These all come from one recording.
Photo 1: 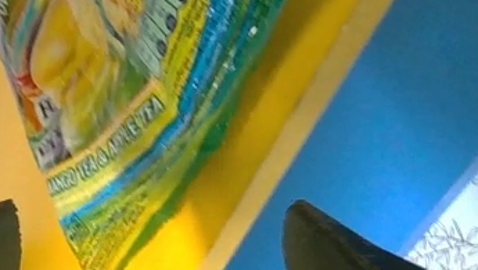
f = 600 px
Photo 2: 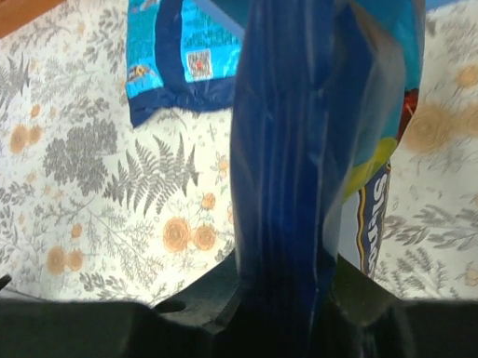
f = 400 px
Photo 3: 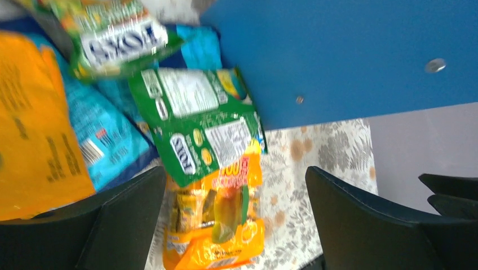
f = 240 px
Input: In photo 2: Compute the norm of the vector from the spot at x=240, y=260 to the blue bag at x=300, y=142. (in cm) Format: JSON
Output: {"result_cm": 3.1}
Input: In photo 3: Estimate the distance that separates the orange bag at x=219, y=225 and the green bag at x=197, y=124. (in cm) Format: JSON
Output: {"result_cm": 12.5}
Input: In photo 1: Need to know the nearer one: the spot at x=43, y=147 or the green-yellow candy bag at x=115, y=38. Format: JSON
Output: {"result": "green-yellow candy bag at x=115, y=38"}
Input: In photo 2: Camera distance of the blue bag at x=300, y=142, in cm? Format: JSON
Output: {"result_cm": 7.0}
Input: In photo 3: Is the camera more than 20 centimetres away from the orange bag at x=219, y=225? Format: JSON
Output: {"result": true}
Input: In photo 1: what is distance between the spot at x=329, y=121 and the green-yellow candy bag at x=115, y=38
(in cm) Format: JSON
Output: {"result_cm": 17.5}
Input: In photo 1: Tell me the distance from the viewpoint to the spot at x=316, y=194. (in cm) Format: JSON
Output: {"result_cm": 32.5}
